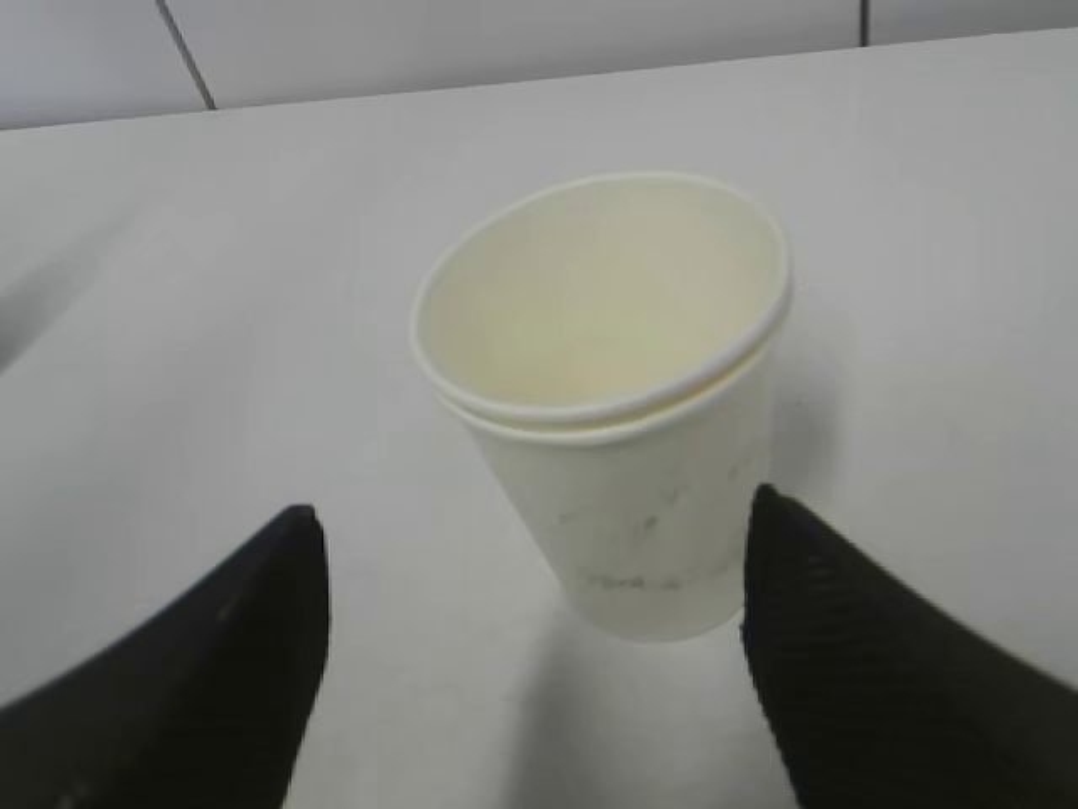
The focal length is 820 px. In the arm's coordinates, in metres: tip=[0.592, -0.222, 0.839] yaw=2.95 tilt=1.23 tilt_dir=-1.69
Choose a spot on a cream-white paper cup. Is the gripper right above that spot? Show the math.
Cream-white paper cup: at (615, 407)
Spot straight below the gripper: (612, 763)
Offset right in the picture ~ 0.014 m
Offset up in the picture ~ 0.022 m
Picture right, in the arm's axes = (cos(yaw), sin(yaw)) = (cos(2.95), sin(2.95)) = (-0.982, 0.190)
Picture up, in the arm's axes = (-sin(yaw), cos(yaw)) = (-0.190, -0.982)
Move = offset right * picture right + offset up * picture up = 0.014 * (-0.982, 0.190) + 0.022 * (-0.190, -0.982) = (-0.018, -0.019) m
Target = tip + move = (0.592, -0.222) + (-0.018, -0.019) = (0.574, -0.241) m
Distance to move = sqrt((-0.018)**2 + (-0.019)**2) = 0.026 m
Lined up (within 0.02 m)? 0.026 >= 0.02, so no
